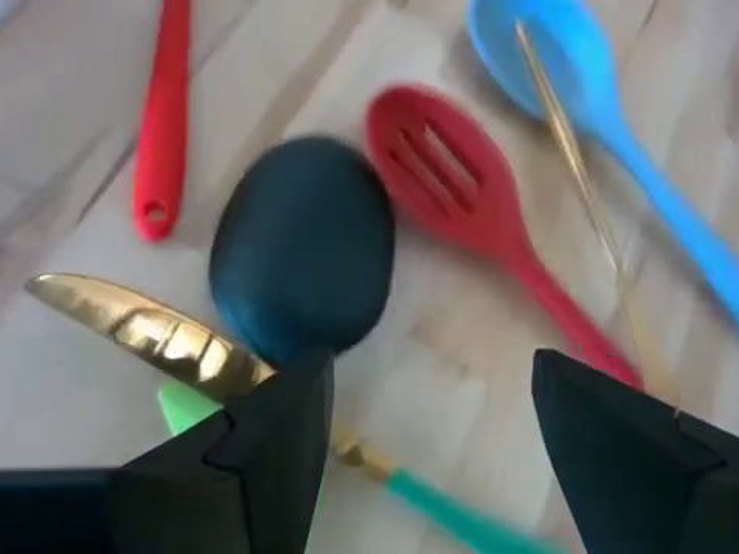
Input: How much further away from here is the surface at (575, 88) than the surface at (111, 199)?
Output: About 0.053 m.
Input: Compute the depth of the surface at (293, 245) in camera coordinates.
Output: About 0.189 m.
Input: For the surface at (271, 488) and the surface at (307, 163), whose distance to the camera is larger?
Output: The surface at (307, 163).
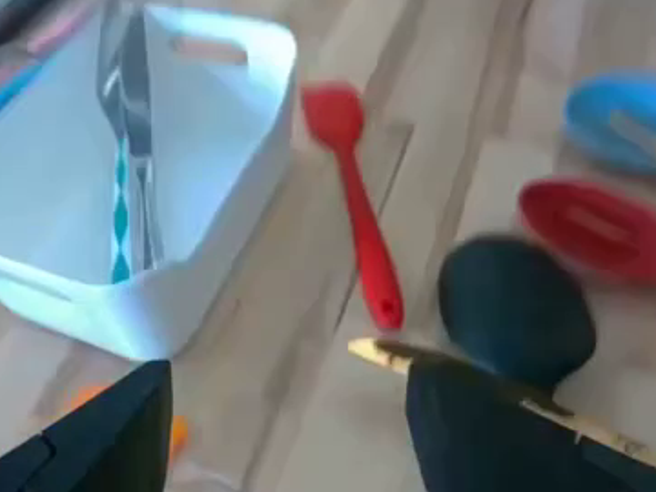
Input: How much further away from here is the surface at (215, 215) than the surface at (37, 290)?
Output: About 0.037 m.
Input: Compute the depth of the surface at (133, 115) in camera coordinates.
Output: About 0.336 m.
Input: For the surface at (70, 153) and the surface at (192, 261), whose distance to the camera is larger?
Output: The surface at (70, 153).
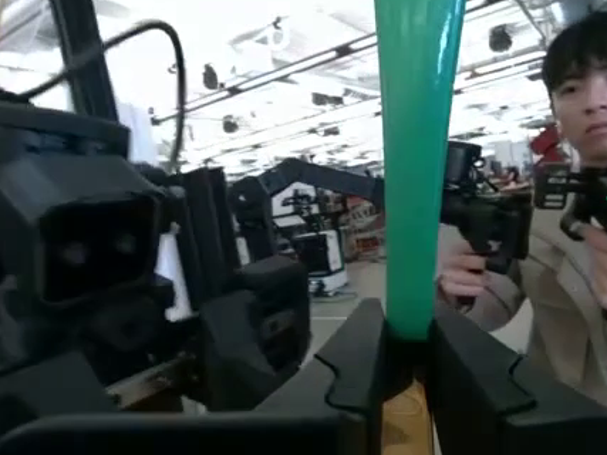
Input: Compute the depth of the surface at (248, 22) in camera coordinates.
Output: About 4.167 m.
Input: For the surface at (401, 83) and the surface at (165, 9), whose distance to the camera is larger?
Output: The surface at (165, 9).
